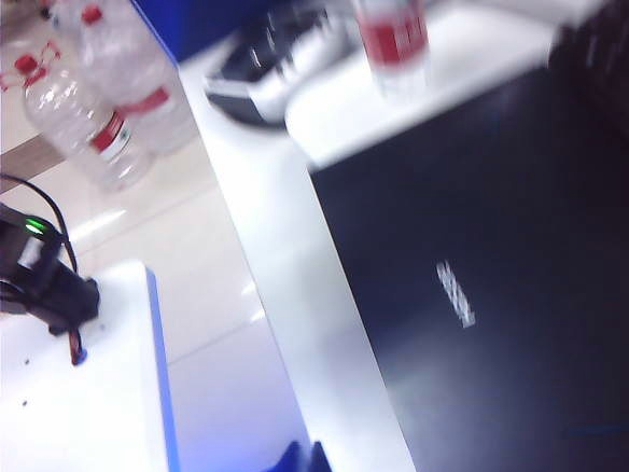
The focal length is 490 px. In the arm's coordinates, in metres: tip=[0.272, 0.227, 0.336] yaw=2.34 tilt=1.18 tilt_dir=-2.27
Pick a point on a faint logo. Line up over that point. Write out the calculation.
Faint logo: at (455, 293)
Where the gripper would land: below the image
Error right in the image: about 0.026 m
Error up in the image: about 0.160 m
Image right, in the arm's axes = (cos(yaw), sin(yaw)) = (cos(2.34), sin(2.34)) = (-0.696, 0.718)
Image up, in the arm's axes = (-sin(yaw), cos(yaw)) = (-0.718, -0.696)
Move = error right * image right + error up * image up = 0.026 * (-0.696, 0.718) + 0.160 * (-0.718, -0.696) = (-0.133, -0.093) m
New position = tip + move = (0.272, 0.227) + (-0.133, -0.093) = (0.139, 0.134) m
Length of the move = sqrt((-0.133)^2 + (-0.093)^2) = 0.162 m
Lined up already (within 0.02 m)? 0.162 >= 0.02, so no
